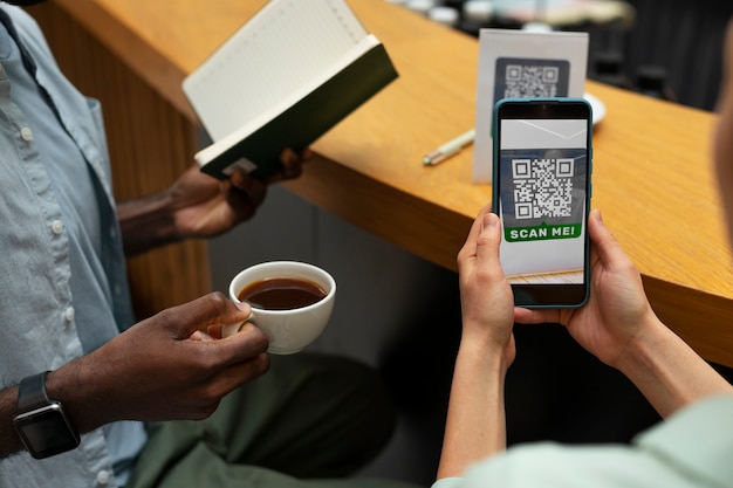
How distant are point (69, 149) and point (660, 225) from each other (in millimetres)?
766

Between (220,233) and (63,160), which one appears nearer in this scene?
(63,160)

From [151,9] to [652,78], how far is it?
111 centimetres

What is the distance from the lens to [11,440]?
87 cm

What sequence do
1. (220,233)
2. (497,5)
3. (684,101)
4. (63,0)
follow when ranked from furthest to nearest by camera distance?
(684,101) → (497,5) → (63,0) → (220,233)

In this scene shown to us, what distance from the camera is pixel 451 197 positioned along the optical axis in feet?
3.26

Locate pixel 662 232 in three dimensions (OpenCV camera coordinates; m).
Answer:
(0.34, -0.01, 0.93)

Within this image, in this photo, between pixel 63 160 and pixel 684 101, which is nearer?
pixel 63 160

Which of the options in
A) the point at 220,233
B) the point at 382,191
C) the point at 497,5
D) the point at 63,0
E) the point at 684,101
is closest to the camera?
the point at 382,191

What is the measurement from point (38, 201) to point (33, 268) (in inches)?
3.3

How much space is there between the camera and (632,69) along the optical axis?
2.95 meters

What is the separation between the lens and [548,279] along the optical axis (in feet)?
2.76

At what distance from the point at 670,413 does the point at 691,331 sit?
10 cm

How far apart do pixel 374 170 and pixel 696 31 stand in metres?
2.18

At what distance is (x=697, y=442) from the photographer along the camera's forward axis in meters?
0.47

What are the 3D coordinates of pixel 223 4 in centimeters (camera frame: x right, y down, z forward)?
(-30, -50, 169)

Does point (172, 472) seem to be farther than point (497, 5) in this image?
No

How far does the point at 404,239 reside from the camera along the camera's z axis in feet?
3.41

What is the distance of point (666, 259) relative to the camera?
87 cm

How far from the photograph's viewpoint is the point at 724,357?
83cm

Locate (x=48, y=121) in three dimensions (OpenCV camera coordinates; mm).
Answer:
(-421, -163, 1064)

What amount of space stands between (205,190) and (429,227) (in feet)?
1.50

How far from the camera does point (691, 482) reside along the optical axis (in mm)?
460
